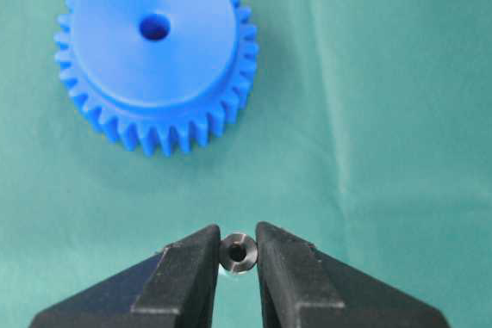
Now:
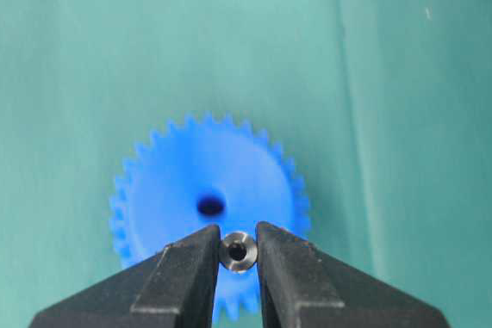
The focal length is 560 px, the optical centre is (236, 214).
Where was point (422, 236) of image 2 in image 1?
[358, 50]
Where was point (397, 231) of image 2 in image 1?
[332, 46]
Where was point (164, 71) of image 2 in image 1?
out of view
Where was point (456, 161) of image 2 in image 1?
out of view
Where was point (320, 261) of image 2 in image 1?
on the gripper
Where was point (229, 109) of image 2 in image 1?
out of view
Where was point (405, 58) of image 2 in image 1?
out of view
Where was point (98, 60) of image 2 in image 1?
out of view
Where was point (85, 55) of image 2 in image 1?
out of view
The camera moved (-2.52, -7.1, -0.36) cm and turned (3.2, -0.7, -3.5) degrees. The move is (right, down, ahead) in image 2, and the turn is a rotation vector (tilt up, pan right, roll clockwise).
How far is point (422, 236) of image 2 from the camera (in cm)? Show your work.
In image 1: (358, 50)
Lens distortion: small
Corrected for the turn = (358, 50) rotated by (-3.2, 0.7, 3.5) degrees = (372, 91)
Parallax in y = 91 - 236 = -145 px
Pixels from centre = 91 - 214 = -123 px
Depth = (focal length × move down - pixels from centre × move ahead) / parallax = (560 × (-7.1) - (-123) × (-0.36)) / (-145) = (-3976 - 44.28) / (-145) = -4020.28 / (-145) = 27.7 cm
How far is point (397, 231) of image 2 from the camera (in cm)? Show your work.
In image 1: (332, 46)
Lens distortion: small
Corrected for the turn = (332, 46) rotated by (-3.2, 0.7, 3.5) degrees = (347, 85)
Parallax in y = 85 - 231 = -146 px
Pixels from centre = 85 - 214 = -129 px
Depth = (focal length × move down - pixels from centre × move ahead) / parallax = (560 × (-7.1) - (-129) × (-0.36)) / (-146) = (-3976 - 46.44) / (-146) = -4022.44 / (-146) = 27.6 cm
